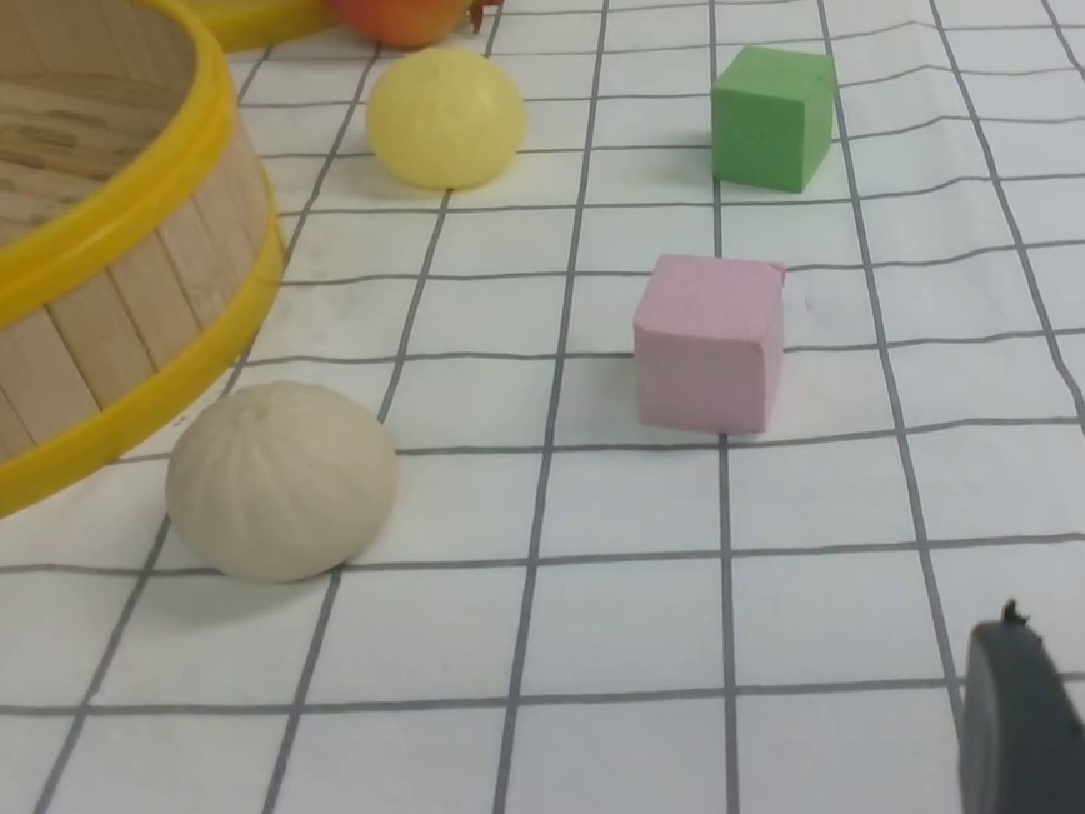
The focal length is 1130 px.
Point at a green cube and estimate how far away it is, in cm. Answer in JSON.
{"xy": [776, 84], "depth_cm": 37.8}
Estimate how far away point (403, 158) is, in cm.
39.0
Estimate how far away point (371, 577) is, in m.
0.275
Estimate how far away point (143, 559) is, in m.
0.283
